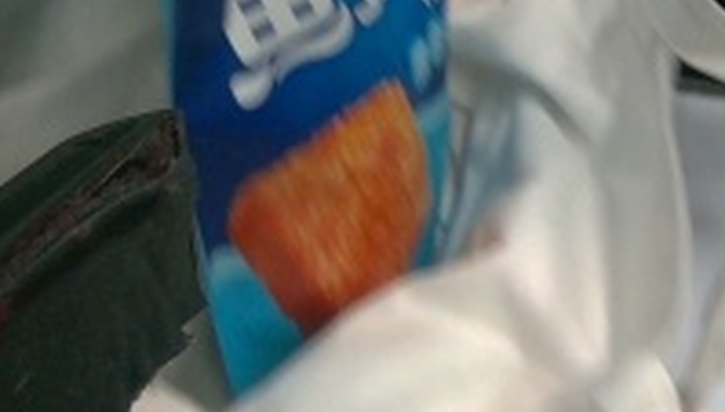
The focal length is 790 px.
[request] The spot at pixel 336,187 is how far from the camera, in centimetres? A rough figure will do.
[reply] 24 centimetres.
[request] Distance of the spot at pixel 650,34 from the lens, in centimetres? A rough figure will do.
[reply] 28 centimetres.
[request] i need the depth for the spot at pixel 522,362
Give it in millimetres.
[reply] 236 millimetres.
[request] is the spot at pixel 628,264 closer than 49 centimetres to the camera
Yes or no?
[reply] Yes.
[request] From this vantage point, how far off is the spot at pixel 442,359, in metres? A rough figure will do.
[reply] 0.24 metres.
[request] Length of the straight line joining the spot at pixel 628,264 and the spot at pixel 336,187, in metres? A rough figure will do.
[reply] 0.10 metres.
